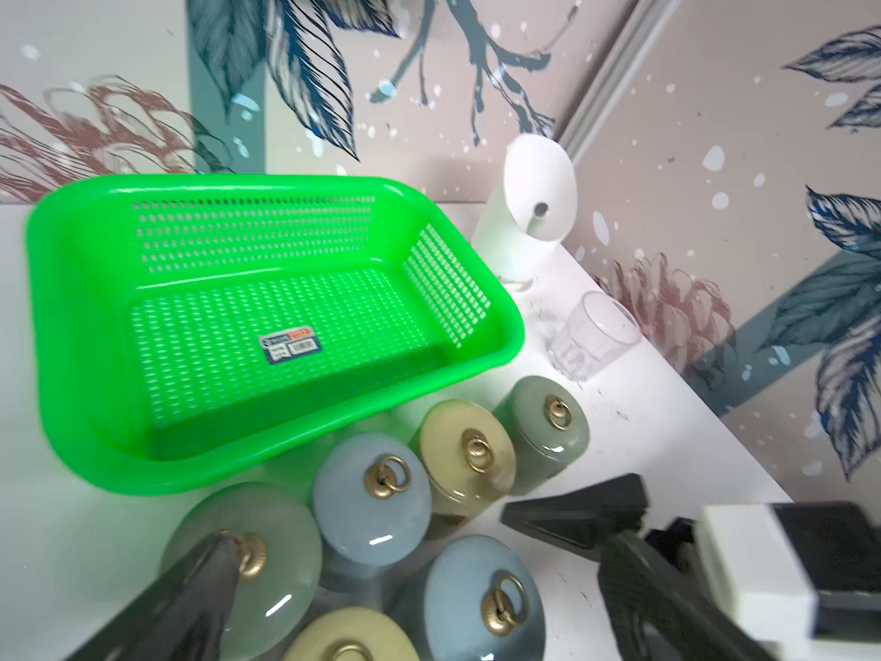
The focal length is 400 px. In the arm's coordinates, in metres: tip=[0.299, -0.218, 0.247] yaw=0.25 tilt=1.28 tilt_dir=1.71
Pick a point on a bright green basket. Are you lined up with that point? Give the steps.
Bright green basket: at (179, 267)
Spot straight below the gripper: (318, 649)
Error right in the image: about -0.177 m
Error up in the image: about 0.285 m
Image right, in the arm's axes = (cos(yaw), sin(yaw)) = (cos(0.25), sin(0.25)) = (0.969, 0.247)
Image up, in the arm's axes = (-sin(yaw), cos(yaw)) = (-0.247, 0.969)
Move = error right * image right + error up * image up = -0.177 * (0.969, 0.247) + 0.285 * (-0.247, 0.969) = (-0.242, 0.232) m
Goal = tip + move = (0.299, -0.218) + (-0.242, 0.232) = (0.057, 0.014) m
Distance to move = sqrt((-0.242)^2 + 0.232^2) = 0.335 m
Lined up (within 0.02 m)? 0.335 >= 0.02, so no
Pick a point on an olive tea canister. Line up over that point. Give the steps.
Olive tea canister: at (253, 511)
Spot straight below the gripper: (318, 649)
Error right in the image: about -0.046 m
Error up in the image: about 0.055 m
Image right, in the arm's axes = (cos(yaw), sin(yaw)) = (cos(0.25), sin(0.25)) = (0.969, 0.247)
Image up, in the arm's axes = (-sin(yaw), cos(yaw)) = (-0.247, 0.969)
Move = error right * image right + error up * image up = -0.046 * (0.969, 0.247) + 0.055 * (-0.247, 0.969) = (-0.058, 0.042) m
Goal = tip + move = (0.299, -0.218) + (-0.058, 0.042) = (0.241, -0.176) m
Distance to move = sqrt((-0.058)^2 + 0.042^2) = 0.072 m
Already lined up (within 0.02 m)? 0.072 >= 0.02, so no
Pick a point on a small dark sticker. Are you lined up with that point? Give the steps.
Small dark sticker: at (284, 345)
Spot straight below the gripper: (318, 649)
Error right in the image: about -0.062 m
Error up in the image: about 0.238 m
Image right, in the arm's axes = (cos(yaw), sin(yaw)) = (cos(0.25), sin(0.25)) = (0.969, 0.247)
Image up, in the arm's axes = (-sin(yaw), cos(yaw)) = (-0.247, 0.969)
Move = error right * image right + error up * image up = -0.062 * (0.969, 0.247) + 0.238 * (-0.247, 0.969) = (-0.119, 0.215) m
Goal = tip + move = (0.299, -0.218) + (-0.119, 0.215) = (0.180, -0.003) m
Distance to move = sqrt((-0.119)^2 + 0.215^2) = 0.246 m
Lined up (within 0.02 m)? 0.246 >= 0.02, so no
